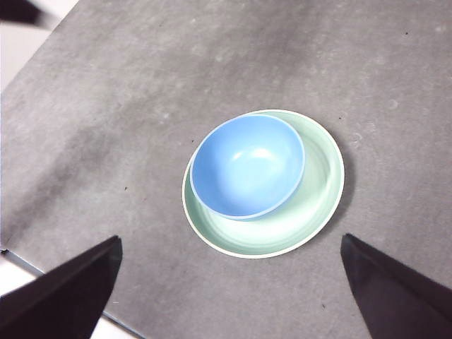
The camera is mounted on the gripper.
Operator: From the camera's view, is my hand to the right of the green plate at (x=283, y=229)? (Y/N)
Robot: N
Operator: would the gripper's fingertips end up short of the blue bowl at (x=247, y=169) after going 72 cm forward? (Y/N)
Robot: N
Operator: To get to the green plate at (x=283, y=229), does the blue bowl at (x=247, y=169) need to travel up or down in the frame?
Robot: down
Operator: If I jog the gripper right, will it be heading away from the blue bowl at (x=247, y=169)? (Y/N)
Robot: N
